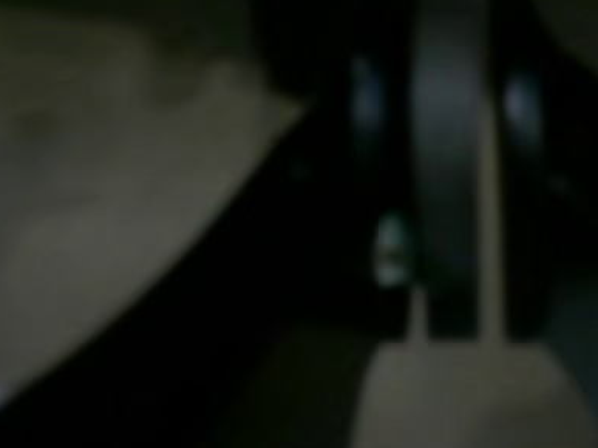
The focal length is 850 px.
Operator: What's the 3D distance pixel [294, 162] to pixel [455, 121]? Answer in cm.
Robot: About 1.8 cm
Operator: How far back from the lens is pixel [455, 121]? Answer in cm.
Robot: About 9.1 cm
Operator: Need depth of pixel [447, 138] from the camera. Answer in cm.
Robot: About 9.1 cm
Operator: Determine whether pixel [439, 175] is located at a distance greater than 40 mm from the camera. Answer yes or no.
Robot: Yes
